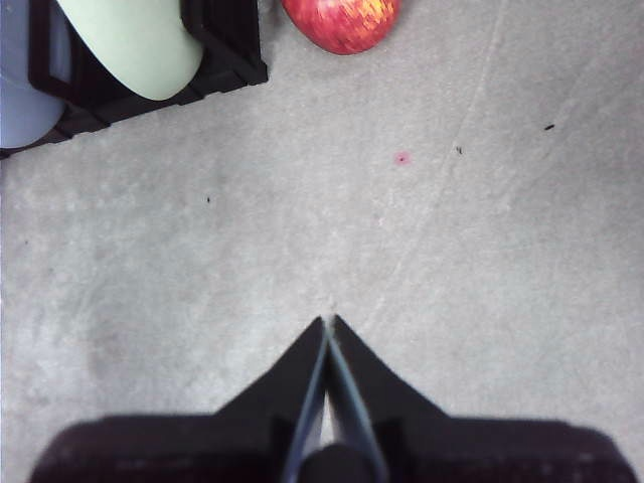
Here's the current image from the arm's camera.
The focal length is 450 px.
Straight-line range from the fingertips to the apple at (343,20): 8 inches.
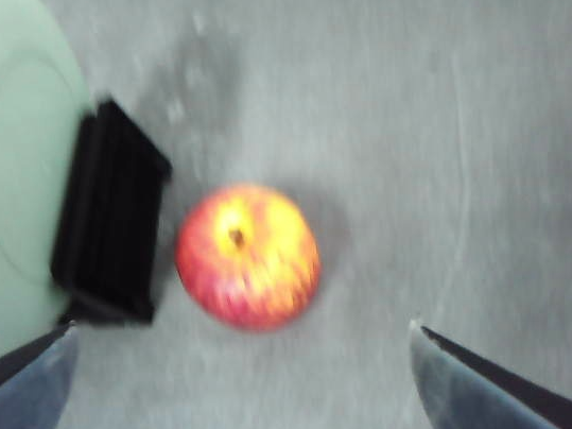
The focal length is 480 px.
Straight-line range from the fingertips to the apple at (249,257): 4 inches.
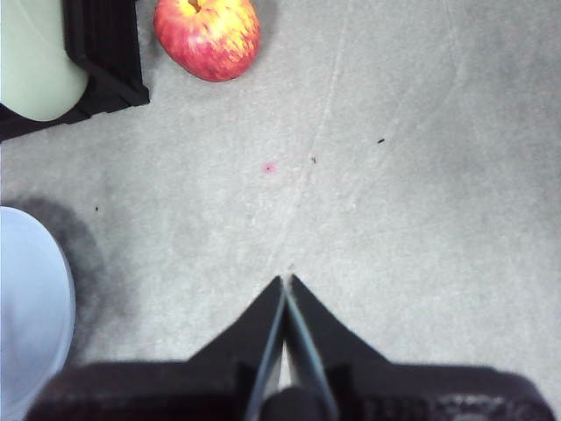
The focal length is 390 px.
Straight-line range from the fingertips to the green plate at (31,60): 9 inches.
